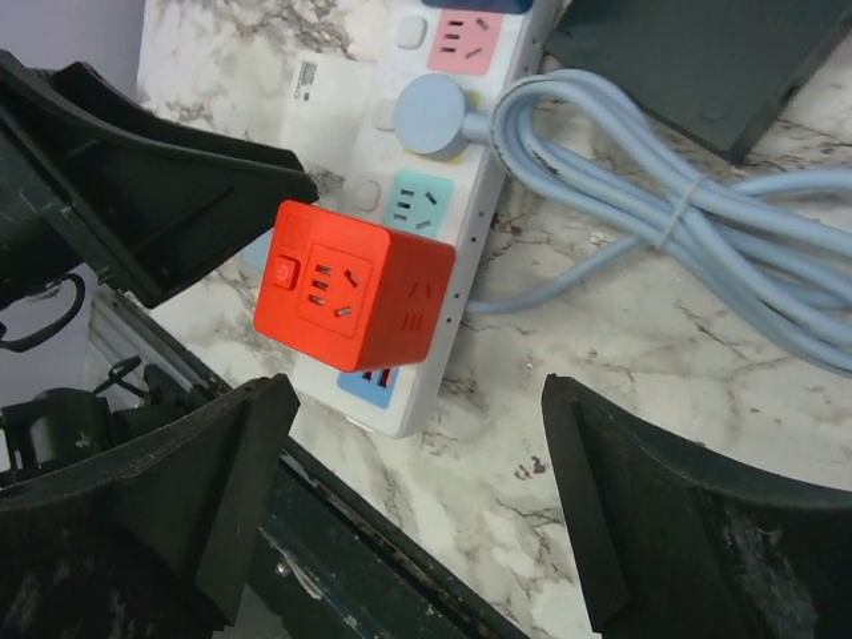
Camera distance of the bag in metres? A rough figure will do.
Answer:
This photo doesn't show any bag.
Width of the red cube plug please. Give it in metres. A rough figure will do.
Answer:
0.08 m.
